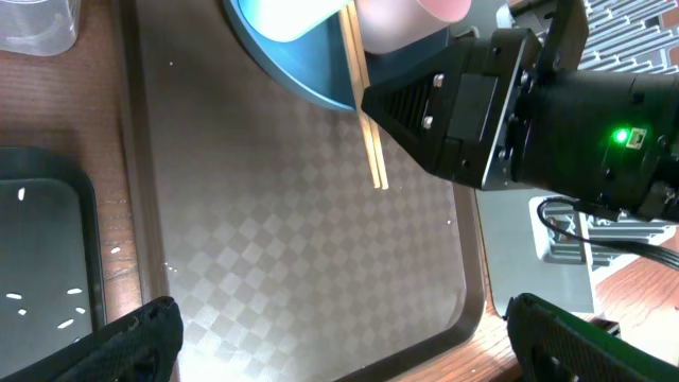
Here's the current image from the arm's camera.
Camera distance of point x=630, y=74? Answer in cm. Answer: 13.5 centimeters
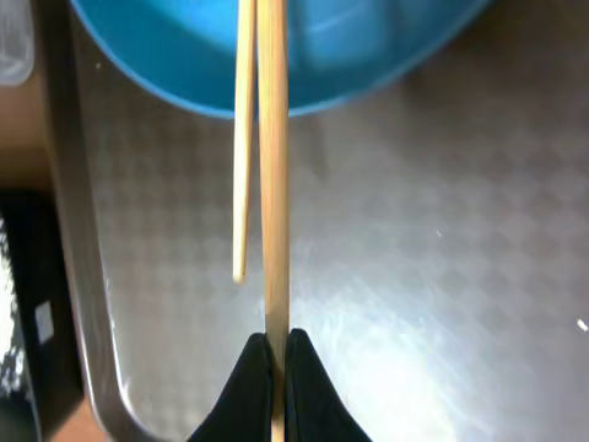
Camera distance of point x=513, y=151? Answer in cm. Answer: 17.7 centimeters
